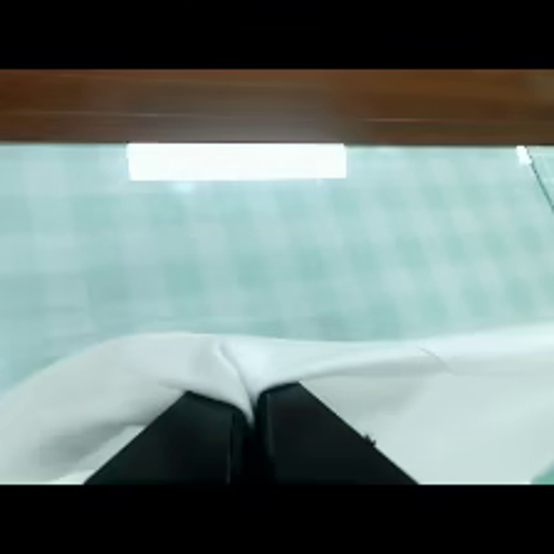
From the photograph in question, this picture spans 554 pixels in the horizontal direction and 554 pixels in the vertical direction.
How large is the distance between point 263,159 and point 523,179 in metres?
0.425

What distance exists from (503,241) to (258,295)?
38.6 centimetres

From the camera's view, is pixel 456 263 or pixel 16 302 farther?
pixel 456 263

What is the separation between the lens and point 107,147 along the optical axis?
0.622 metres

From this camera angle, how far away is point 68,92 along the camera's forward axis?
24.86 inches

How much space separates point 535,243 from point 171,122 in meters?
0.527

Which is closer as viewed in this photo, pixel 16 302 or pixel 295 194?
pixel 16 302

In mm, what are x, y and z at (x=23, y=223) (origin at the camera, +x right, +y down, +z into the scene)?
(-218, -59, 552)

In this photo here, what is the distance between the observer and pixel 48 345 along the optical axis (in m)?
0.518

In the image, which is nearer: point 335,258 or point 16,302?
point 16,302

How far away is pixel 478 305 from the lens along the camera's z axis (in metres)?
0.739

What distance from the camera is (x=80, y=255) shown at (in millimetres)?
562

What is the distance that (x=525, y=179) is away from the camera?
88.0cm

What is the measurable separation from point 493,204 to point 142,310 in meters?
0.528

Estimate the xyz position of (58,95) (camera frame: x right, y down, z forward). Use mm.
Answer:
(-211, -202, 625)

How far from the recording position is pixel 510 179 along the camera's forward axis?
86.6cm

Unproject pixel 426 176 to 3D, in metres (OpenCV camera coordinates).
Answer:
(0.226, -0.147, 0.796)

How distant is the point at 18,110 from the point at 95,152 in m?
0.085

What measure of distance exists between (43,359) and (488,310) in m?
0.527

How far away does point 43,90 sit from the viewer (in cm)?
62.2

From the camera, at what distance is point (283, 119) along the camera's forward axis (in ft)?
2.413
